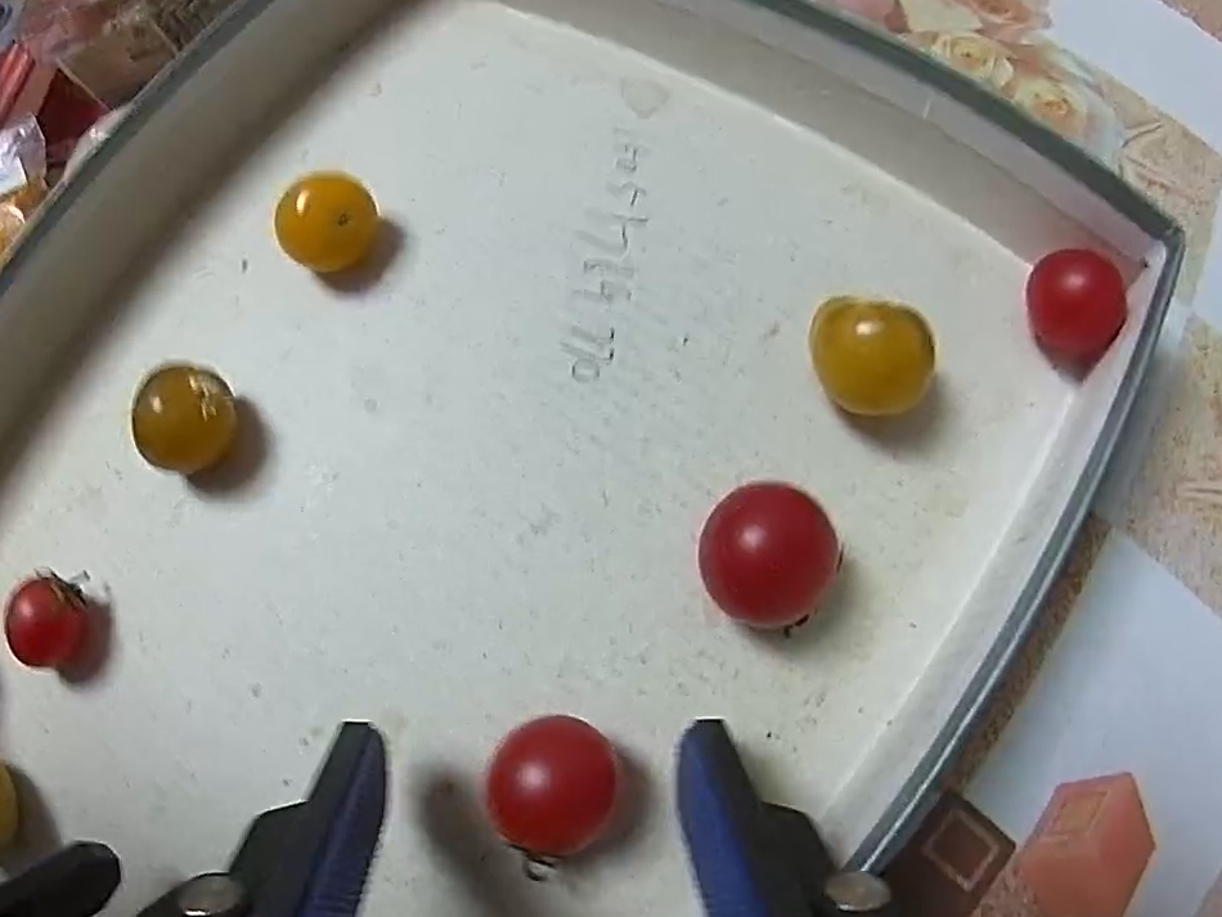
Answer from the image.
Q: What's the minimum gripper opening that fits around the red cherry tomato at (766, 545) (millimetres)? No need to be exact.
A: 22
Q: I'm trying to tell which is farther from the camera, the shallow white tray or the red cherry tomato at (766, 545).
A: shallow white tray
